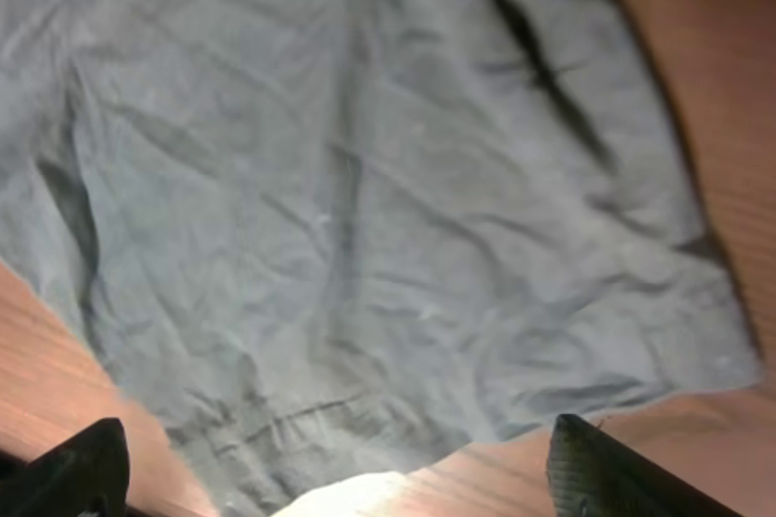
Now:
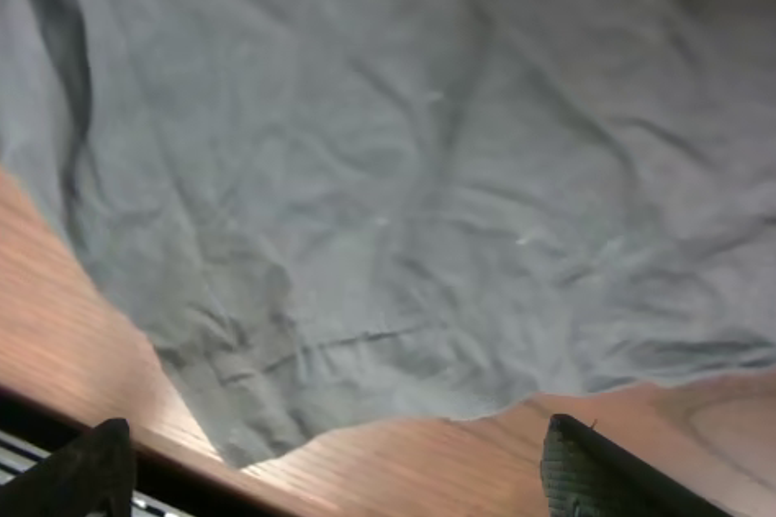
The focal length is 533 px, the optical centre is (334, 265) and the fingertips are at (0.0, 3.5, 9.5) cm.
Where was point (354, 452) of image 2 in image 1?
[338, 511]
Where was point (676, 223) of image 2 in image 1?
[540, 290]
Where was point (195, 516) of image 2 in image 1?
out of view
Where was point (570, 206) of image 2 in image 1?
[452, 286]
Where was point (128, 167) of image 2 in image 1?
[126, 289]
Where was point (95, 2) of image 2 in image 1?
[93, 179]
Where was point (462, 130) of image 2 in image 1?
[356, 236]
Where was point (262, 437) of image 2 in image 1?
[252, 499]
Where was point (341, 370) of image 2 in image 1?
[307, 436]
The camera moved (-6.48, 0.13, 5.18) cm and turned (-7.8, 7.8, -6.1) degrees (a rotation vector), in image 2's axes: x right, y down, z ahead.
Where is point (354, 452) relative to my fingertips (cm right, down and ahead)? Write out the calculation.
Same point in image 1: (338, 511)
Lens distortion: small
Corrected for the turn = (338, 511) rotated by (7.8, -7.8, 6.1) degrees = (245, 425)
Disparity in x = 245 - 354 = -109 px
Pixels from centre = 245 - 334 = -89 px
Depth = (focal length * move right - pixels from centre * move ahead) / disparity = (533 * (-6.48) - (-89) * 5.18) / (-109) = (-3453.84 - (-461.02)) / (-109) = -2992.82 / (-109) = 27.5 cm
Right of the camera = (x - centre x) * depth / focal length = (354 - 334) * 27.5 / 533 = 1.0 cm
Down from the camera = (y - centre y) * depth / focal length = (452 - 265) * 27.5 / 533 = 9.6 cm
Offset = (right, down, depth) - fingertips = (1.0, 9.6, 27.5) - (0.0, 3.5, 9.5) = (1.0, 6.1, 18.0) cm
Would the fingertips close on that exact spot? no
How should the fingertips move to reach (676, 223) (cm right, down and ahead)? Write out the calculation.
Same point in image 1: (540, 290)
Lens distortion: small
Corrected for the turn = (540, 290) rotated by (7.8, -7.8, 6.1) degrees = (461, 235)
Disparity in x = 461 - 676 = -215 px
Pixels from centre = 461 - 334 = 127 px
Depth = (focal length * move right - pixels from centre * move ahead) / disparity = (533 * (-6.48) - 127 * 5.18) / (-215) = (-3453.84 - 657.86) / (-215) = -4111.7 / (-215) = 19.1 cm
Right of the camera = (x - centre x) * depth / focal length = (676 - 334) * 19.1 / 533 = 12.3 cm
Down from the camera = (y - centre y) * depth / focal length = (223 - 265) * 19.1 / 533 = -1.5 cm
Offset = (right, down, depth) - fingertips = (12.3, -1.5, 19.1) - (0.0, 3.5, 9.5) = (12.3, -5.0, 9.6) cm
Would the fingertips close on that exact spot? no
